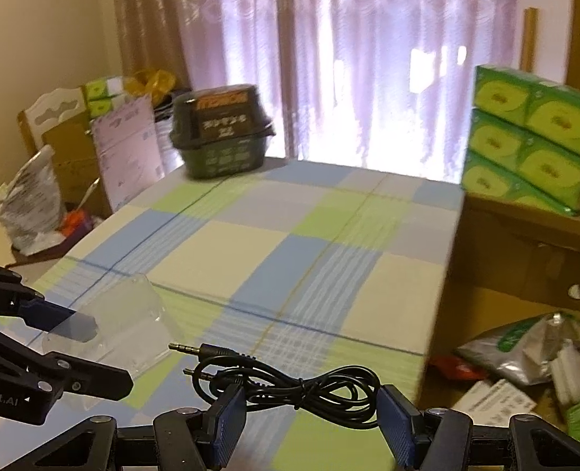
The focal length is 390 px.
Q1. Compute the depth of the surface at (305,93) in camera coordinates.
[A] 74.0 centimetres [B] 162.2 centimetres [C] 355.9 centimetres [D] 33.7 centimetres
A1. [B]

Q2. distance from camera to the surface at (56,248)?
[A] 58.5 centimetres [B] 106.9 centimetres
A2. [B]

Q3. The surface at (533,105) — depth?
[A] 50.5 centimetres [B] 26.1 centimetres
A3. [A]

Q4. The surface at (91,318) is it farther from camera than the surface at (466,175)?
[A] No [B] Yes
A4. [A]

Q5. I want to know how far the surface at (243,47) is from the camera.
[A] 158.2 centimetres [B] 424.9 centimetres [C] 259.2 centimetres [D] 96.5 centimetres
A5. [A]

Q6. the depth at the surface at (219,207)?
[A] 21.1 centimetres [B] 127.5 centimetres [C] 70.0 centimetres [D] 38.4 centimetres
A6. [C]

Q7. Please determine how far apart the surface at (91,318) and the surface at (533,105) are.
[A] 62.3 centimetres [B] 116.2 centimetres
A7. [A]

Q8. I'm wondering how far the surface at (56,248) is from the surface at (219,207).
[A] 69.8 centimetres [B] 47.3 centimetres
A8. [A]

